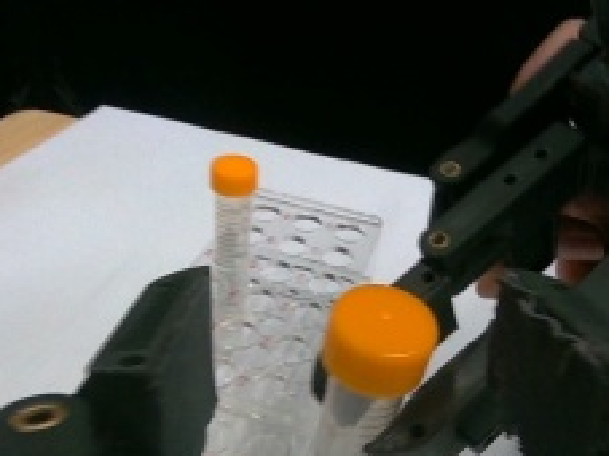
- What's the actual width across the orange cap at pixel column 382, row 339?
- 0.8 inches.
